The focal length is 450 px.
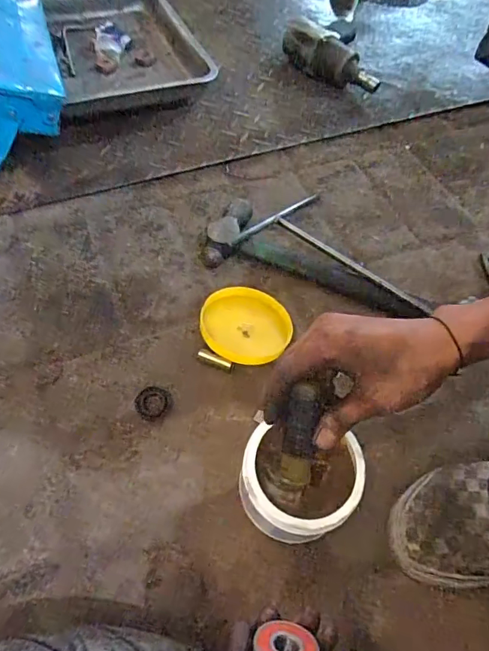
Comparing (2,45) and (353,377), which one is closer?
(353,377)

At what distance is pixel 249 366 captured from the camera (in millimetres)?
506

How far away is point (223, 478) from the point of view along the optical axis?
0.450 meters

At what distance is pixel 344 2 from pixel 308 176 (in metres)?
0.534

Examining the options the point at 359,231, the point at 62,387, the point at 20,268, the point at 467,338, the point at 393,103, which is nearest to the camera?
the point at 467,338

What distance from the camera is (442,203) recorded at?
2.283 feet

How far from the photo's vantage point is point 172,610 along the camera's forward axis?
38.4 centimetres

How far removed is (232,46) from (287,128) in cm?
25.0

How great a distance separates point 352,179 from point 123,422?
0.507 metres

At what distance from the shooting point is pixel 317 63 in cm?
79.8

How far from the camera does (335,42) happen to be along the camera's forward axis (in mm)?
799

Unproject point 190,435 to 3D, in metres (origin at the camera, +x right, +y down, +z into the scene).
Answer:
(-0.057, 0.116, 0.470)

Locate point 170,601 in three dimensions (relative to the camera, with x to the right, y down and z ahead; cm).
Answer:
(-6.4, 23.9, 38.8)

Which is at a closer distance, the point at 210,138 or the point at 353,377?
the point at 353,377

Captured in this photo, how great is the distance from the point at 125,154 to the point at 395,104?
49.2 cm

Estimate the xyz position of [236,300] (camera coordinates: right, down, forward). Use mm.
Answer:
(-10, -31, 551)

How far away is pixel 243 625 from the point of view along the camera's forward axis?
252 millimetres

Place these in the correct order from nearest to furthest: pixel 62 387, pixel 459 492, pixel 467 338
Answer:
pixel 467 338 < pixel 459 492 < pixel 62 387

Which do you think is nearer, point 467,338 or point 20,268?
point 467,338

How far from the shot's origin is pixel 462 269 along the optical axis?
2.024 feet

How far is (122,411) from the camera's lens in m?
0.478

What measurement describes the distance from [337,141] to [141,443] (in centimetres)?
58.1

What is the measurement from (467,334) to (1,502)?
433mm
